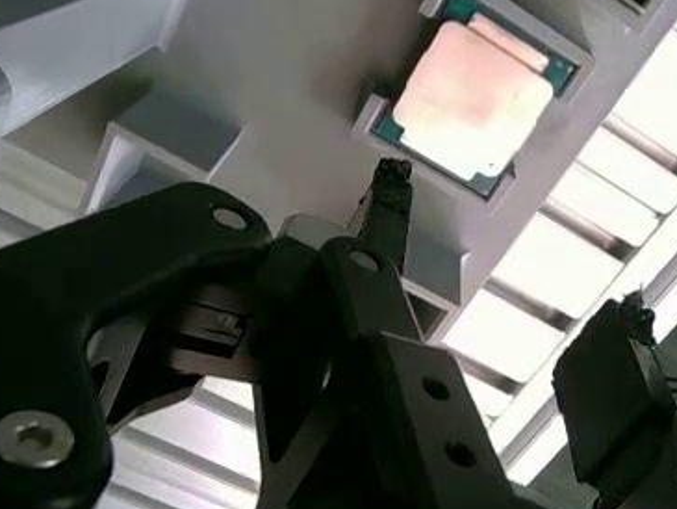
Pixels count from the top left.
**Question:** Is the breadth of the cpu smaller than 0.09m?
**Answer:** Yes

